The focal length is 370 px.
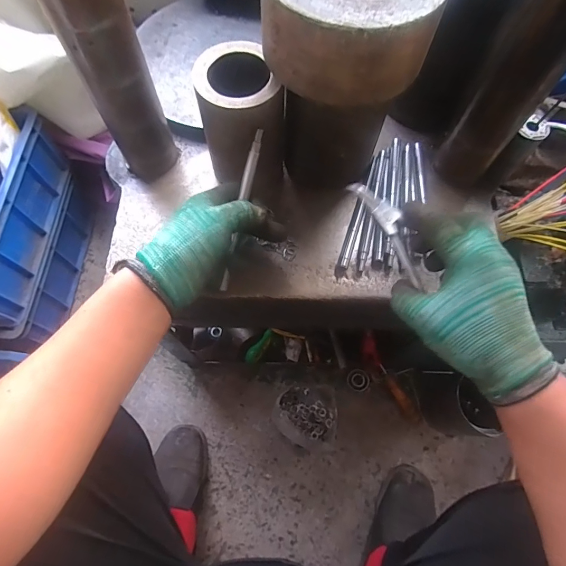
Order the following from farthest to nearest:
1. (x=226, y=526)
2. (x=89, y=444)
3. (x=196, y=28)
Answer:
(x=226, y=526) → (x=196, y=28) → (x=89, y=444)

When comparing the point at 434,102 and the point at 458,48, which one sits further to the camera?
the point at 434,102

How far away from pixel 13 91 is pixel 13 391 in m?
0.64

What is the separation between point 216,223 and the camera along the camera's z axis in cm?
32.6

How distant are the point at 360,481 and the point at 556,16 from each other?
760 millimetres

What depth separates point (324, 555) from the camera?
2.307 feet

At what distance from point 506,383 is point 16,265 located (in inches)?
31.13

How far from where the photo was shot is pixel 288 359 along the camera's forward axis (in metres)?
0.81

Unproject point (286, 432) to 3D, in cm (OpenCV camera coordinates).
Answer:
(0.8, 29.4, 73.6)

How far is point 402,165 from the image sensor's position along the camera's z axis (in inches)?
18.41

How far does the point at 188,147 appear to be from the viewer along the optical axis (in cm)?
49.0

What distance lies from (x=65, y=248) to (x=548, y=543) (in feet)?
2.97

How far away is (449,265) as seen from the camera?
293 millimetres

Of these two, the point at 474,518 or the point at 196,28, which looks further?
the point at 196,28

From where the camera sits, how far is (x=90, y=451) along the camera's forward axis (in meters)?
0.30

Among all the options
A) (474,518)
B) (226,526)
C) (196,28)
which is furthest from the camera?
(226,526)

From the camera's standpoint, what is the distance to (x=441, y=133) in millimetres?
483

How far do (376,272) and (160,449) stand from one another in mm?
572

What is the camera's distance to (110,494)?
14.60 inches

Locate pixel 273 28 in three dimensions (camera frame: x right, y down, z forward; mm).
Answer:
(-8, -201, 295)

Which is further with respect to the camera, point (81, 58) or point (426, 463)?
point (426, 463)

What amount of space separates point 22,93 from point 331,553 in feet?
3.35

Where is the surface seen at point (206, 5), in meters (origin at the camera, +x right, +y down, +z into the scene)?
(-0.117, -0.422, 0.569)
